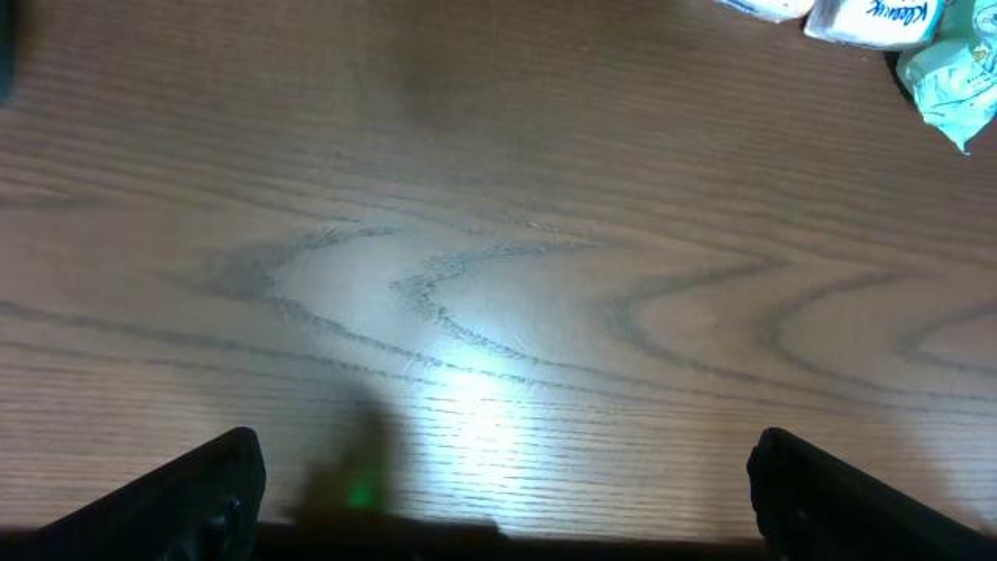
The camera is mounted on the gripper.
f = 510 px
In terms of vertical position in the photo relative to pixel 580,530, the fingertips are further up.
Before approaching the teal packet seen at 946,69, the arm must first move 9 inches right and 2 inches up.
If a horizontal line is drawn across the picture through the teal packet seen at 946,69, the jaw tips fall below it.
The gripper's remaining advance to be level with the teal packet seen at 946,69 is 8 inches.
